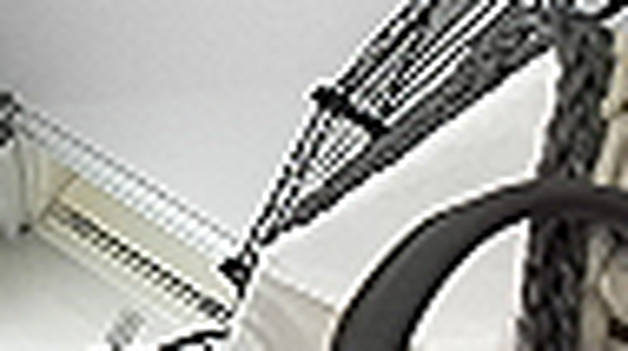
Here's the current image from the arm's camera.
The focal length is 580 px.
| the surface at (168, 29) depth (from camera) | 100.0 cm |
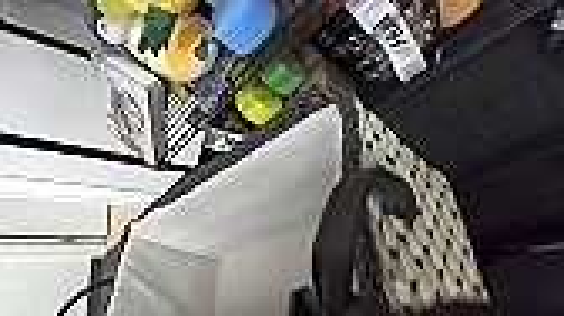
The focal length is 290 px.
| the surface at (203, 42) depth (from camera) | 54.7 cm |
